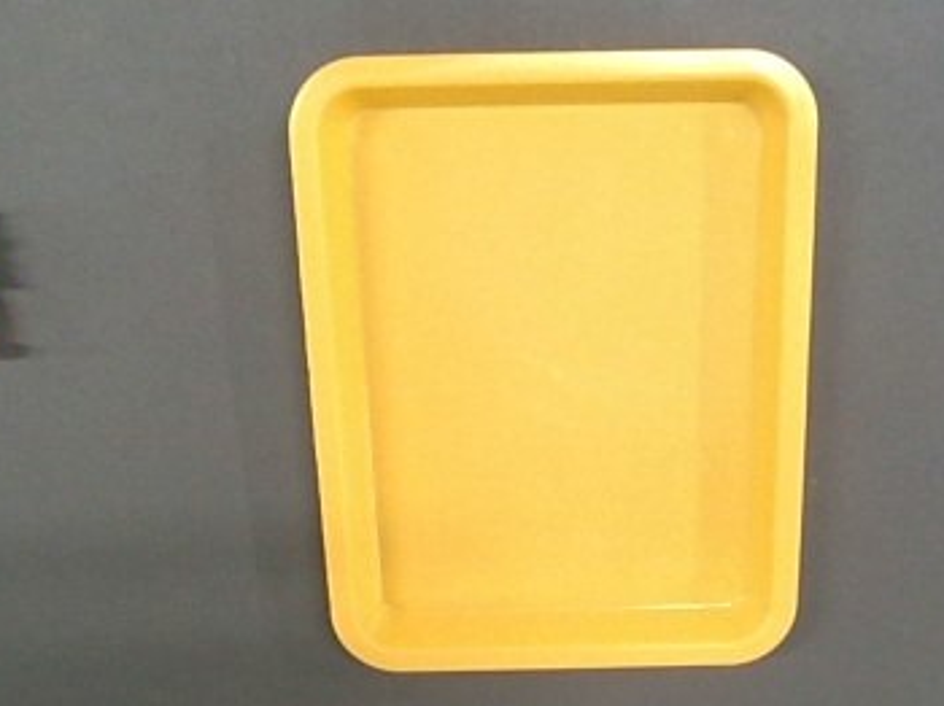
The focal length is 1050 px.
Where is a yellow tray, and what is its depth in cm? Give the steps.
Location: (556, 243)
Edge pixels: (552, 56), (562, 668)
Size in the image = √((562 - 552)² + (668 - 56)²) = 612 px
Actual size ≈ 33.3 cm
Distance = focal length × actual size / size in the image = 1050 × 33.3 / 612 = 57.1 cm
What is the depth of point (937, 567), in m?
0.617
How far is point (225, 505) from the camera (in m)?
0.608
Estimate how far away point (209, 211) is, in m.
0.562
